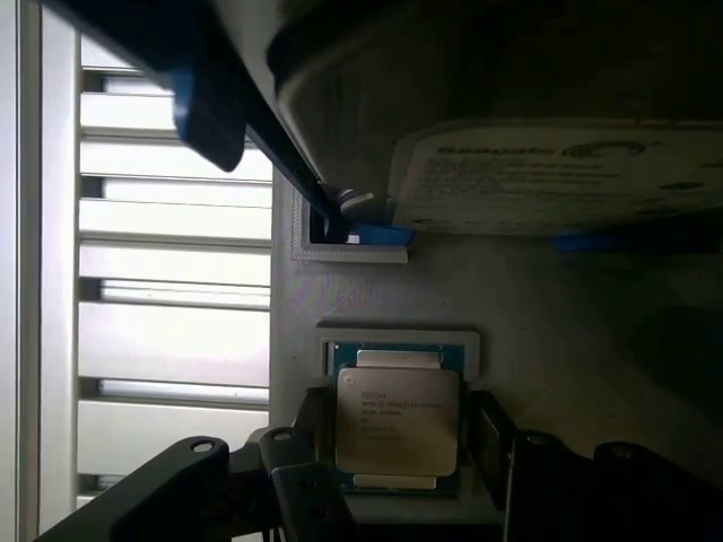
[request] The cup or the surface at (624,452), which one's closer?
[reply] Not found.
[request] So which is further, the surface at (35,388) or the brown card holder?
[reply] Brown card holder not found.
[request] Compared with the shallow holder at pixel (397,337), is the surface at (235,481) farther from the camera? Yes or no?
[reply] No.
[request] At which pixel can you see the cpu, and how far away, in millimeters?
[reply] (397,420), 149 mm
